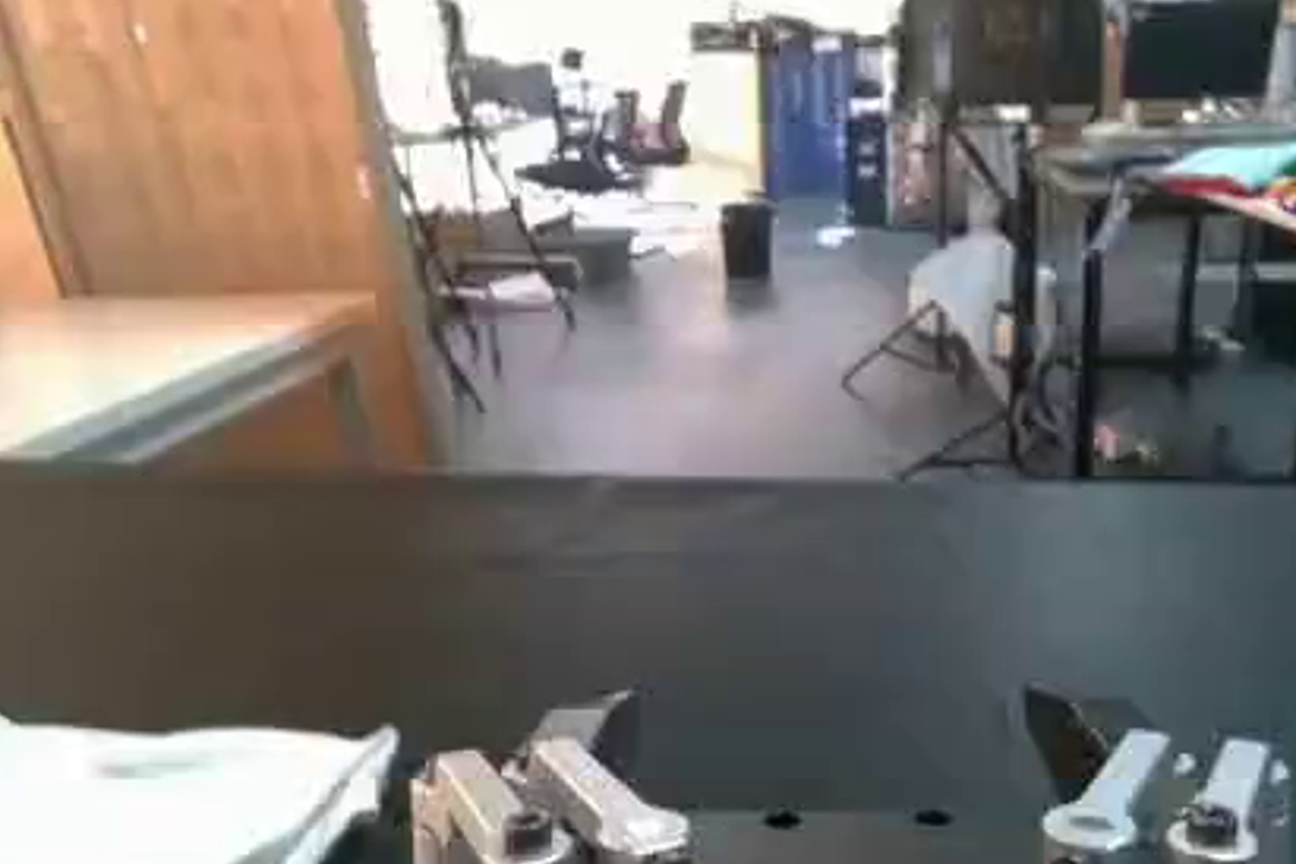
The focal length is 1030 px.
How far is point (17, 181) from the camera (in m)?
1.446
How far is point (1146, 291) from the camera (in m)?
4.374
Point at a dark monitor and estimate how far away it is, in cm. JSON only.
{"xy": [1196, 42], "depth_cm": 394.8}
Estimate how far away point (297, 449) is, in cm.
126.1
